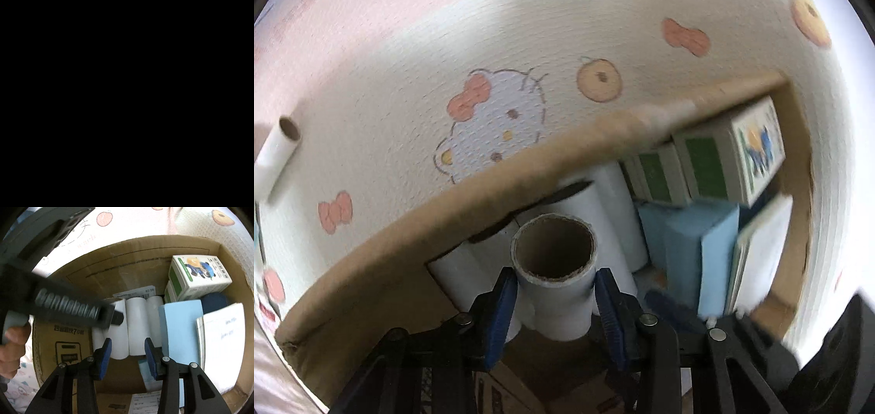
Give me the range from the camera to the surface at (153, 363).
Answer: Approximately 0.074 m
I need to know if the surface at (155, 352) is closer than 0.1 m to the camera.
Answer: Yes
Taking 0.069 m as the threshold, is the surface at (191, 252) beyond it from the camera?
Answer: Yes
